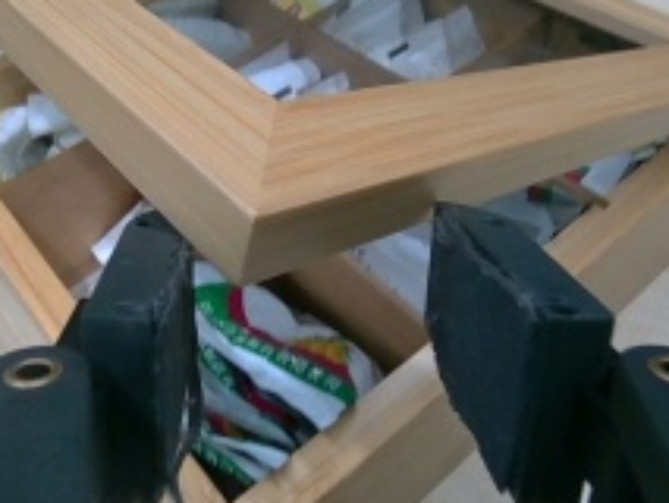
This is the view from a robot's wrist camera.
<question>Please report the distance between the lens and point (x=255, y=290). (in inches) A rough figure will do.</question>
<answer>8</answer>
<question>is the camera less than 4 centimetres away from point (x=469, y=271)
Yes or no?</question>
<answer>no</answer>
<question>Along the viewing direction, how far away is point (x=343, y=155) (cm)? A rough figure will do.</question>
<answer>10</answer>
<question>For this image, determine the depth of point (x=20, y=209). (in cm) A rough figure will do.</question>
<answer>23</answer>
